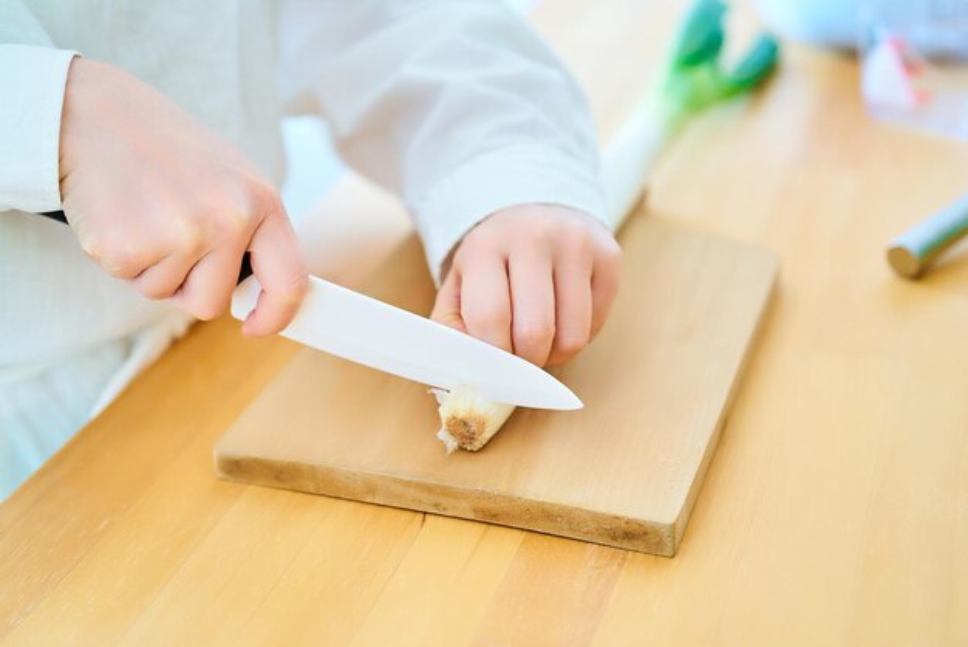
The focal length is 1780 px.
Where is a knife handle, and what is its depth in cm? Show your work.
Location: (242, 270)
Edge pixels: (40, 214), (251, 271)
Span in pixels = √((251 - 40)² + (271 - 214)²) = 219 px
Actual span ≈ 9.9 cm
Depth = focal length · actual span / span in pixels = 1780 · 9.9 / 219 = 80.5 cm
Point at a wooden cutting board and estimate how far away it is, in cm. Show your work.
Location: (535, 451)
Edge pixels: (220, 474), (749, 353)
Span in pixels = √((749 - 220)² + (474 - 353)²) = 543 px
Actual span ≈ 25.9 cm
Depth = focal length · actual span / span in pixels = 1780 · 25.9 / 543 = 84.9 cm
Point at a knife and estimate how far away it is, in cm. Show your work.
Location: (404, 345)
Edge pixels: (47, 215), (580, 406)
Span in pixels = √((580 - 47)² + (406 - 215)²) = 566 px
Actual span ≈ 26.0 cm
Depth = focal length · actual span / span in pixels = 1780 · 26.0 / 566 = 81.8 cm
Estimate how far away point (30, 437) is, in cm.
96.0
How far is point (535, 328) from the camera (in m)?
0.83
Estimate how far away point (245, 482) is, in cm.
85.3
